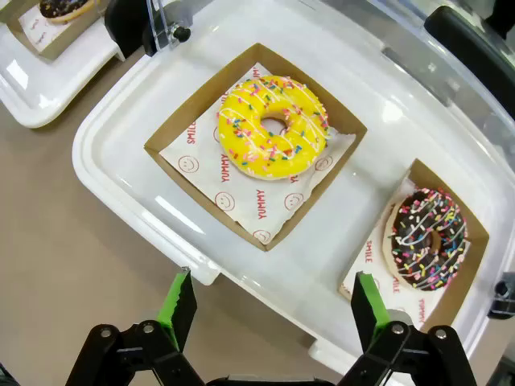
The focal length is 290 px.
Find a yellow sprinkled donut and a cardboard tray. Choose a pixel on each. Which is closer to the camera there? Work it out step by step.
Yellow sprinkled donut: pixel (263, 154), depth ≈ 22.3 cm
Cardboard tray: pixel (342, 120), depth ≈ 24.9 cm
Depths: 22.3 < 24.9
Closer to the camera: yellow sprinkled donut
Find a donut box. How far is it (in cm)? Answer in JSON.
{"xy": [430, 309], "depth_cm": 24.8}
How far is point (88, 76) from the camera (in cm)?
23.4
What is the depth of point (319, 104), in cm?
23.5
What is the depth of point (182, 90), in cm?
25.7
